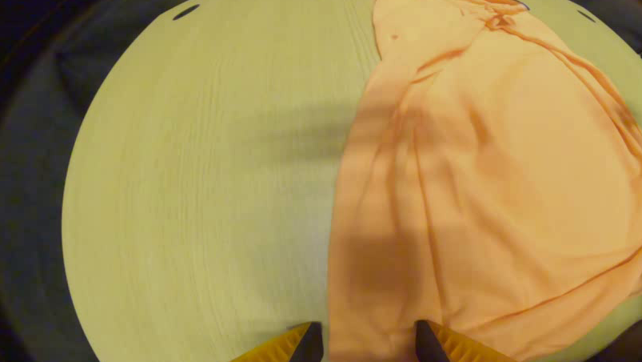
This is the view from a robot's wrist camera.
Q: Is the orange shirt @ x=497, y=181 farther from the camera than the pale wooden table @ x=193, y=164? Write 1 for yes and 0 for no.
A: 0
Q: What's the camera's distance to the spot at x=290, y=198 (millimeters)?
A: 146mm.
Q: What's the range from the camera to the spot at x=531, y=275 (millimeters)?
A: 104mm.
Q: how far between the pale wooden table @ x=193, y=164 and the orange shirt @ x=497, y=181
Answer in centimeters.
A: 19.8cm.
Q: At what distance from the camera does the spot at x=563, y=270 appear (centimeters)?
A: 9.8cm.
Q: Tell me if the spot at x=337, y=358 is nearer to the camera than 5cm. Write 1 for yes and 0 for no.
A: 0
